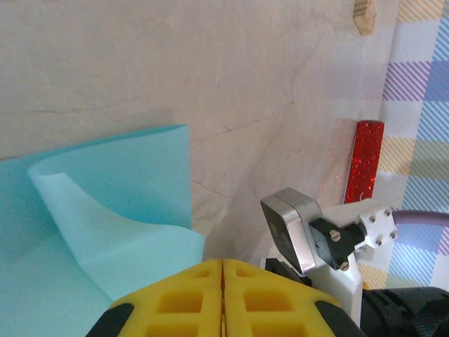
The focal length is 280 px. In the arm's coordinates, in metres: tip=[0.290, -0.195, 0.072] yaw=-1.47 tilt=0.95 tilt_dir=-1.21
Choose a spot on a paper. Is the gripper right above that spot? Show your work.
Paper: at (113, 192)
Going straight down, the gripper lands at: (135, 235)
Gap right in the image ≈ -0.003 m
Gap up in the image ≈ 0.019 m
Image right, in the arm's axes = (cos(yaw), sin(yaw)) = (cos(-1.47), sin(-1.47)) = (0.101, -0.995)
Image up, in the arm's axes = (-sin(yaw), cos(yaw)) = (0.995, 0.101)
Move = gap right · image right + gap up · image up = -0.003 · (0.101, -0.995) + 0.019 · (0.995, 0.101) = (0.019, 0.005) m
New position = tip + move = (0.290, -0.195) + (0.019, 0.005) = (0.309, -0.190) m
Length of the move = √(0.019² + 0.005²) = 0.01965 m
Lined up (within 0.02 m)? 0.01965 < 0.02, so yes
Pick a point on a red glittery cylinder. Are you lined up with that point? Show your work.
Red glittery cylinder: at (370, 130)
Going straight down, the gripper lands at: (135, 235)
Gap right in the image ≈ 0.433 m
Gap up in the image ≈ 0.011 m
Image right, in the arm's axes = (cos(yaw), sin(yaw)) = (cos(-1.47), sin(-1.47)) = (0.101, -0.995)
Image up, in the arm's axes = (-sin(yaw), cos(yaw)) = (0.995, 0.101)
Move = gap right · image right + gap up · image up = 0.433 · (0.101, -0.995) + 0.011 · (0.995, 0.101) = (0.055, -0.430) m
New position = tip + move = (0.290, -0.195) + (0.055, -0.430) = (0.345, -0.625) m
Length of the move = √(0.055² + (-0.430)²) = 0.434 m
Lined up (within 0.02 m)? 0.434 ≥ 0.02, so no
